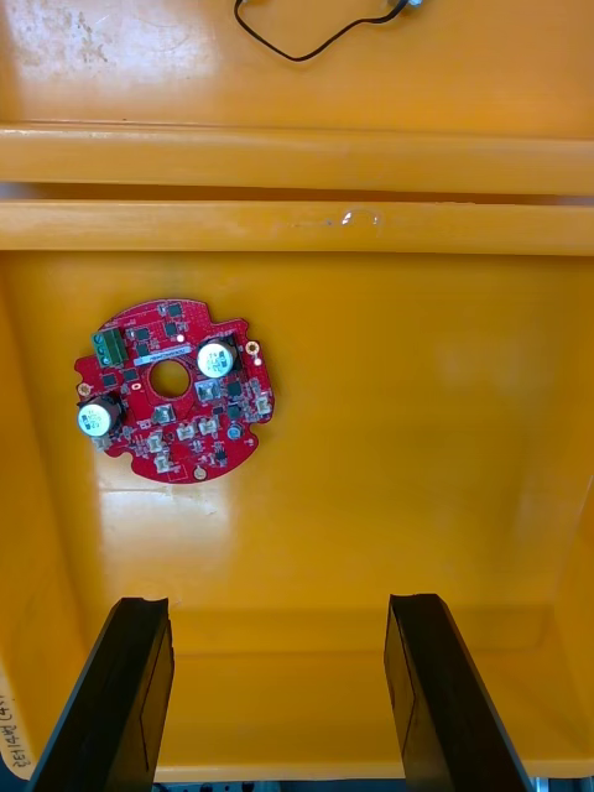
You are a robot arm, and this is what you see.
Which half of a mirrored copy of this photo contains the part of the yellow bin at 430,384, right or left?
left
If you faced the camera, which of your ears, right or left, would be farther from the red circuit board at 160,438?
left
